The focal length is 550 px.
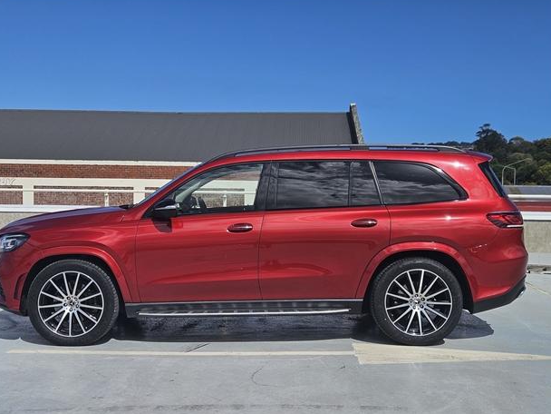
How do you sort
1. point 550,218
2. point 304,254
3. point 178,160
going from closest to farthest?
point 304,254
point 550,218
point 178,160

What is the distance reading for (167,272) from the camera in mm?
5067

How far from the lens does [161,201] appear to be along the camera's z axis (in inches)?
204

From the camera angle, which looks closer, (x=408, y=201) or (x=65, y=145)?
(x=408, y=201)

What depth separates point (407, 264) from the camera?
5.08 metres

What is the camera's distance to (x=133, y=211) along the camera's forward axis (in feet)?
17.1

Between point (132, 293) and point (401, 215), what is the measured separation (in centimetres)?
261

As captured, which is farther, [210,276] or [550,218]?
[550,218]

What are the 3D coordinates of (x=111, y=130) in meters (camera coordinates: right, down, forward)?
(-9.45, -4.42, 31.63)

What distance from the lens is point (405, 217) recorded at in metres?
5.11

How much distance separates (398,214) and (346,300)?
3.05 ft

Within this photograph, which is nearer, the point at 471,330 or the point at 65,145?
the point at 471,330

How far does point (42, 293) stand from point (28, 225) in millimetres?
678

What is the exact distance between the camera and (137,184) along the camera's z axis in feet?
85.5

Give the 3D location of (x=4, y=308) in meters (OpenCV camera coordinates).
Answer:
(-2.61, 0.97, 5.26)

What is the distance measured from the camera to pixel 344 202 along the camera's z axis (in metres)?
5.20

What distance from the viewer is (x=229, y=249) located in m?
5.03

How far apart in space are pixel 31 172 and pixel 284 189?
2395 cm

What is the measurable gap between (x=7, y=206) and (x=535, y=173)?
76.1m

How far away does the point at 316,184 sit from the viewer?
5.25 meters

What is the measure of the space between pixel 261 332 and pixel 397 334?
1.43 meters

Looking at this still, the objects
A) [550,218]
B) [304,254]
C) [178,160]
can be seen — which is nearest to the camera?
[304,254]

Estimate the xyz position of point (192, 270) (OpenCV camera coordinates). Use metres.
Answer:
(-0.77, 0.58, 5.06)
